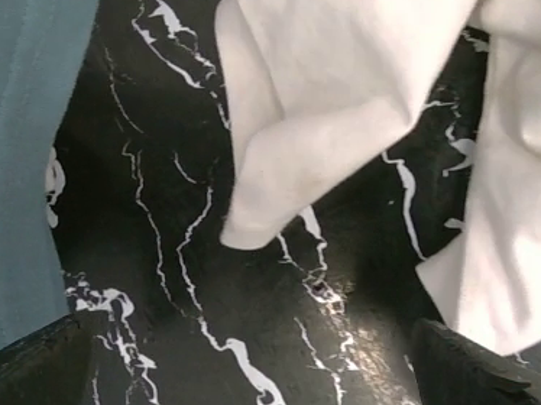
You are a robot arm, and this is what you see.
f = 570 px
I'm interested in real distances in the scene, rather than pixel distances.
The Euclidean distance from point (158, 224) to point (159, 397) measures eighty-three millimetres.
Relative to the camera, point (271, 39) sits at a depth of two hundred seventeen millimetres.
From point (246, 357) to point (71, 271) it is ninety-seven millimetres.
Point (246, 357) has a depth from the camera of two hundred fifty millimetres.
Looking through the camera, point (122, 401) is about two hundred sixty-eight millimetres away.
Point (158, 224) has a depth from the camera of two hundred fifty-nine millimetres.
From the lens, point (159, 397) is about two hundred sixty-three millimetres away.
